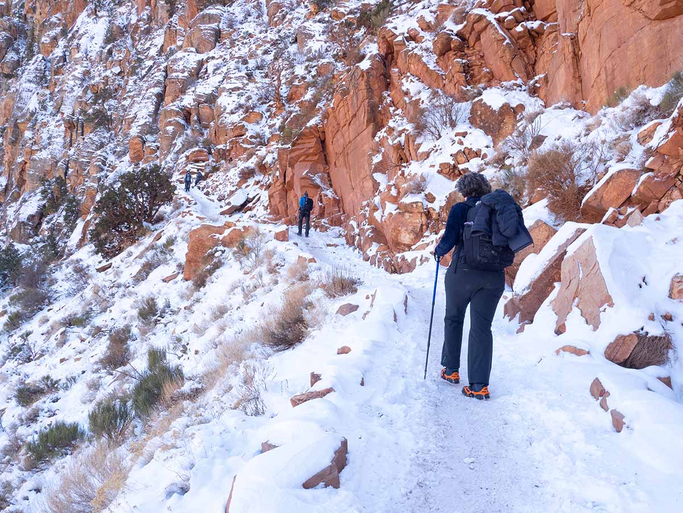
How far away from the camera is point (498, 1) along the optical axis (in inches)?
539

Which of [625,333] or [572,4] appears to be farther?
[572,4]

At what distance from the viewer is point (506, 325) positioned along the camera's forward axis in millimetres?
5703

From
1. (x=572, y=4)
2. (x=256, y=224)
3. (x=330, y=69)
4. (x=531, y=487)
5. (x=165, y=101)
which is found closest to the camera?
(x=531, y=487)

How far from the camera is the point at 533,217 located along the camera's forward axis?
269 inches

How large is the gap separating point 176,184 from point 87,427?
75.6 feet

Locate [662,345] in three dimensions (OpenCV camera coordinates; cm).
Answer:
(300, 83, 363)

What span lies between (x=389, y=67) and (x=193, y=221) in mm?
11291

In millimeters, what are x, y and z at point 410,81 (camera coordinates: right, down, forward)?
(2714, -6903, 15367)

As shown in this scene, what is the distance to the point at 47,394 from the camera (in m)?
9.16

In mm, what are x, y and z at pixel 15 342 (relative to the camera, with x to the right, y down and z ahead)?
(-12227, 3209, 14547)

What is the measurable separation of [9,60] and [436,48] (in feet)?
251

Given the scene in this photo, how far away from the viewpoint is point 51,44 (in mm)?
58625

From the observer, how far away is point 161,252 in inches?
643

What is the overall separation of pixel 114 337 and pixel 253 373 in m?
8.36

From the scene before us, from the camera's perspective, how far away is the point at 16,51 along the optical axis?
63656 mm

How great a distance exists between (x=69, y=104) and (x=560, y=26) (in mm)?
55347

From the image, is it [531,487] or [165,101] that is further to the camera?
[165,101]

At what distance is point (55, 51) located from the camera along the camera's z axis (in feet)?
187

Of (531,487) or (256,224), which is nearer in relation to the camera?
(531,487)

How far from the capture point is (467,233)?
3.87 metres

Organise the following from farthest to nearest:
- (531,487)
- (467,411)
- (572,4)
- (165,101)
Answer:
(165,101) → (572,4) → (467,411) → (531,487)

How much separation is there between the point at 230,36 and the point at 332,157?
27.3 metres
